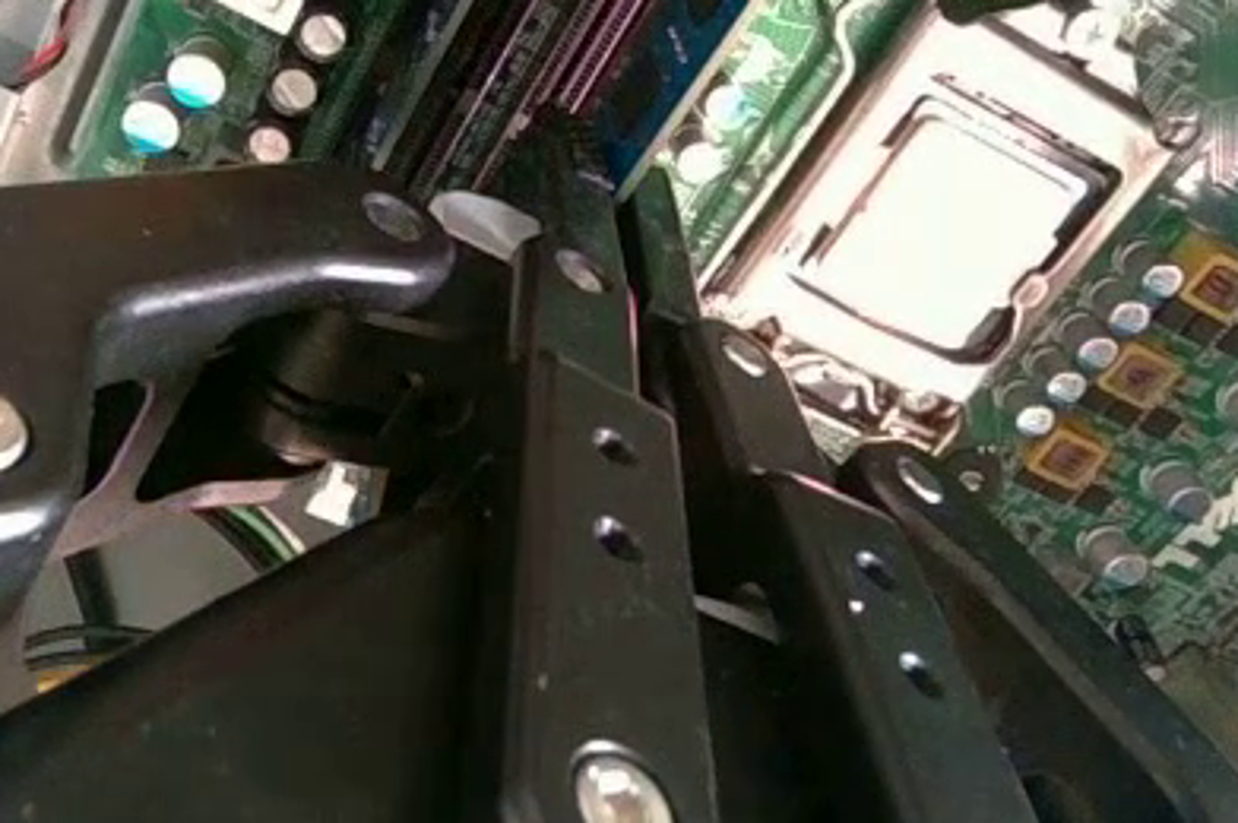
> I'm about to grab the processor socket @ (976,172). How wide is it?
2 in.
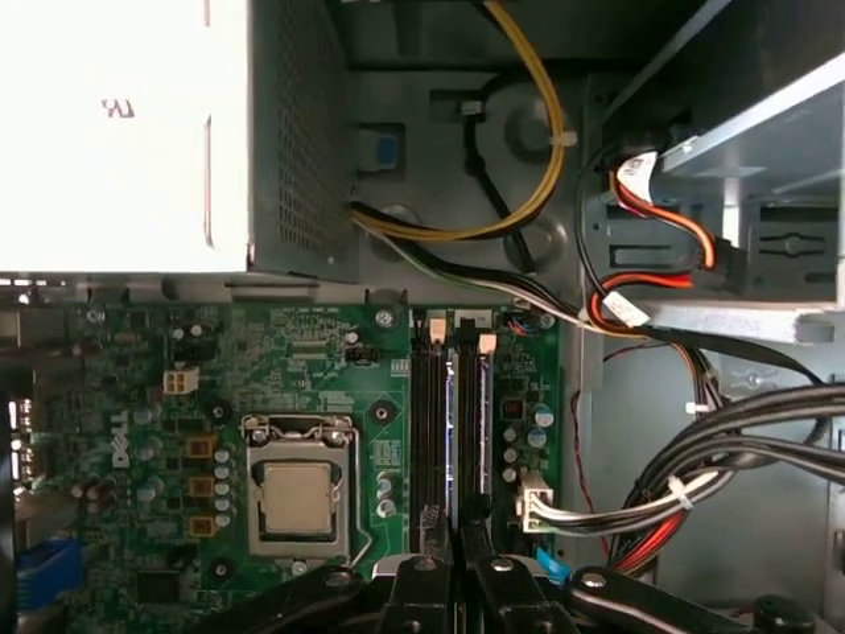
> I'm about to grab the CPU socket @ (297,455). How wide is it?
2 in.
